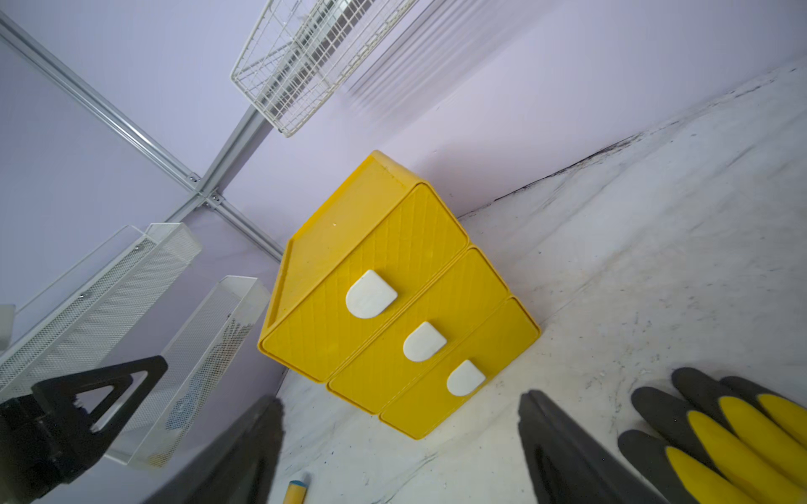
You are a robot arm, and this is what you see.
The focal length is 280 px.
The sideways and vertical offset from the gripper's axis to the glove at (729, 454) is 19.5 cm to the right and 9.0 cm down.
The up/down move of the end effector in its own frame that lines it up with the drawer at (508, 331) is 11.9 cm down.
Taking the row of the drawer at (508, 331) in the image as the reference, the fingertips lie below it.
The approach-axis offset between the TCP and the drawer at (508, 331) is 16.6 cm.
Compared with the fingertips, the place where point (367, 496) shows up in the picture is lower.
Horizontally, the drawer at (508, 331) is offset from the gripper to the right.
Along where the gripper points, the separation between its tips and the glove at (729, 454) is 3.7 cm.
